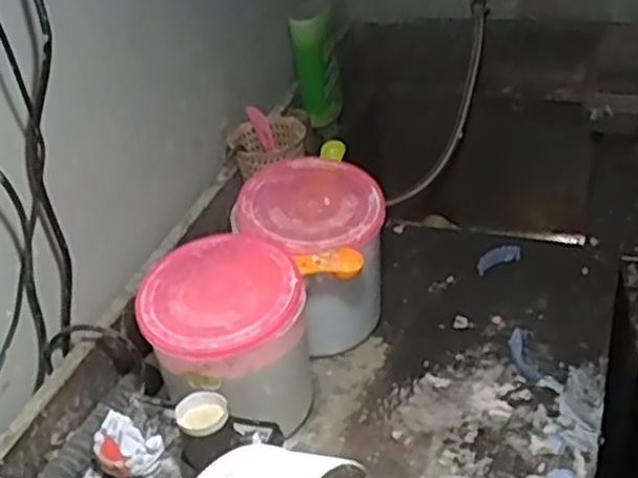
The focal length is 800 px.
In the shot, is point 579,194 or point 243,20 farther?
point 579,194

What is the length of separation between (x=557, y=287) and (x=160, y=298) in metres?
0.464

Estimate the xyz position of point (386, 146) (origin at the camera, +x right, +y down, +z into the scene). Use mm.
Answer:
(118, -163, 1411)

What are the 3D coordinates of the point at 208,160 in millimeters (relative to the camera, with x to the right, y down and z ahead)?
(-146, -104, 1062)

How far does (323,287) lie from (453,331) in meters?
0.186

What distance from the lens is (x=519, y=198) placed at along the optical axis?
4.602ft

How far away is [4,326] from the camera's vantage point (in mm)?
735

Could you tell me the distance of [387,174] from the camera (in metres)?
1.425

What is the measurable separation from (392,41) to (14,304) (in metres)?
0.810

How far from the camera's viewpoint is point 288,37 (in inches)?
45.57

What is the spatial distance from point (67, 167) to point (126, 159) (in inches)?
3.86

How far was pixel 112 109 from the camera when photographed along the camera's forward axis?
2.857 ft

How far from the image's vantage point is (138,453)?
67.8cm

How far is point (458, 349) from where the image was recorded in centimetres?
88.8

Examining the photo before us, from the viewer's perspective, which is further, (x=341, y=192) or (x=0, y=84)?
(x=341, y=192)

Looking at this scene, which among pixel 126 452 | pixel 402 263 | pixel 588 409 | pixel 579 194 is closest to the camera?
pixel 126 452

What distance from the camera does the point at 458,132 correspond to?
1330mm

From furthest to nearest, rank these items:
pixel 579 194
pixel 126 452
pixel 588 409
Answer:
pixel 579 194, pixel 588 409, pixel 126 452

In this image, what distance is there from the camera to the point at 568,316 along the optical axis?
2.932 feet

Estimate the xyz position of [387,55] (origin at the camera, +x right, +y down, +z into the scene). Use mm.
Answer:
(114, -307, 1341)

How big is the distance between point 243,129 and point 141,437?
1.512ft

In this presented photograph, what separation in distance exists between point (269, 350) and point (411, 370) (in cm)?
21.5

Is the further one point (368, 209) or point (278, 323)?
point (368, 209)
